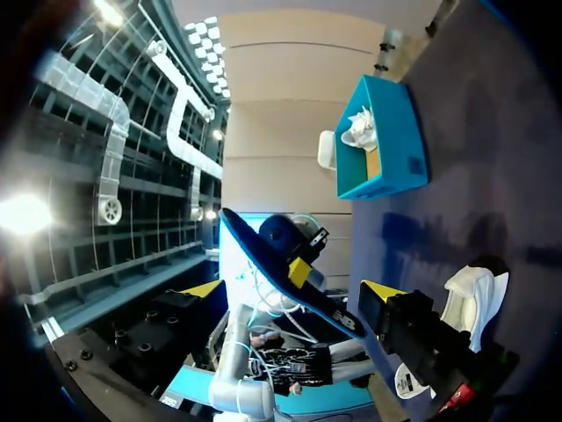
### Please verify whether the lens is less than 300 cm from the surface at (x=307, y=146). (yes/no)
yes

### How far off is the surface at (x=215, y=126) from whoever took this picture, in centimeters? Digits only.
520.5

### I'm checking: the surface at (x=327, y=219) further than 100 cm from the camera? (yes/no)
yes

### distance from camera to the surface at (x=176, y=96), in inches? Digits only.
120.3

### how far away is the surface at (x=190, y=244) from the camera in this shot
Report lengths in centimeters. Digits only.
559.3

